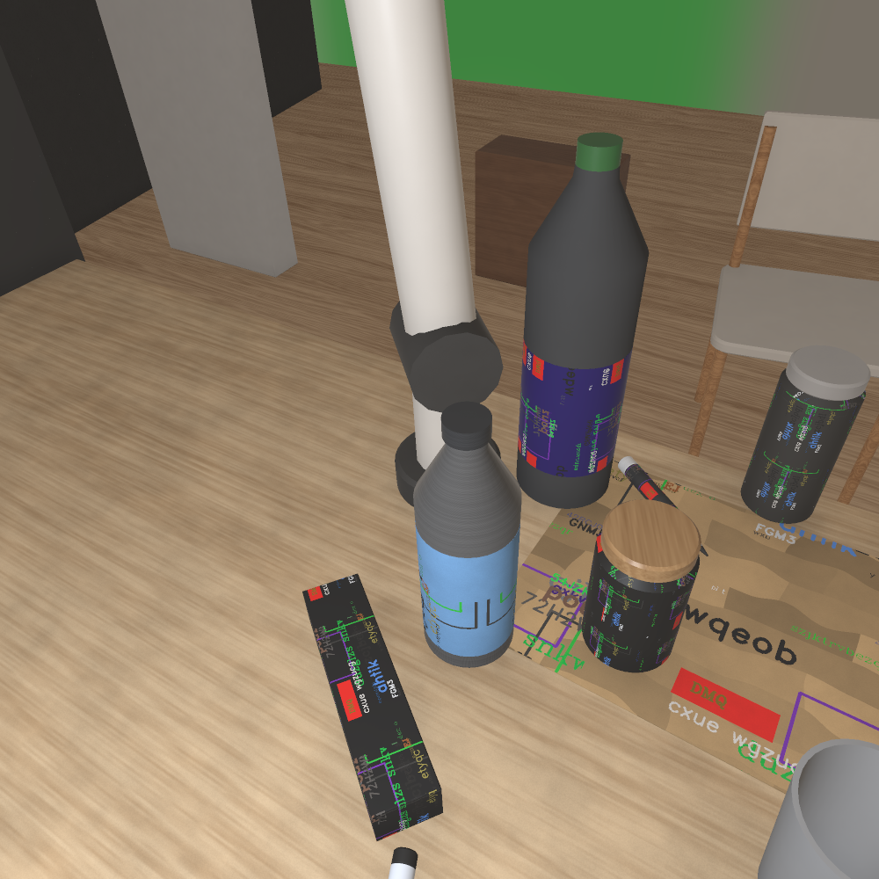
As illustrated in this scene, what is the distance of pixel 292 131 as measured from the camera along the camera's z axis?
4.34m

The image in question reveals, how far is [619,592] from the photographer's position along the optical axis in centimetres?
46.0

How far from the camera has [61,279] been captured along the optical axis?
1.02 meters

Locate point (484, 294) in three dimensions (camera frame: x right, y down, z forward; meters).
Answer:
(0.177, -0.569, 2.749)

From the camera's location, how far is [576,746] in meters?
0.48

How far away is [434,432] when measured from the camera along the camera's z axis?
0.60m

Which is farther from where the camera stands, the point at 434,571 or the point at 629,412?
the point at 629,412

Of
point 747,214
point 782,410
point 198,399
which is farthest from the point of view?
point 747,214

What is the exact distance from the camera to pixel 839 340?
161.4cm

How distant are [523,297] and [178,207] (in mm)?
1504

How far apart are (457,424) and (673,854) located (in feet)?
0.95

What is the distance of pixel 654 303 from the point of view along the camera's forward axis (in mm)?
2651

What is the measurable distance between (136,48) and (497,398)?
8.348 feet

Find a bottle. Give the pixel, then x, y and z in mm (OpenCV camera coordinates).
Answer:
(468, 541), at (17, 63, 430)

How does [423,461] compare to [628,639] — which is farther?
[423,461]

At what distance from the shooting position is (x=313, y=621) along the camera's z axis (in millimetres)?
515

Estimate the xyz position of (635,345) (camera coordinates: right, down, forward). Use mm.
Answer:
(680, -329, 2446)

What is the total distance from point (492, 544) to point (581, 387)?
0.17 meters
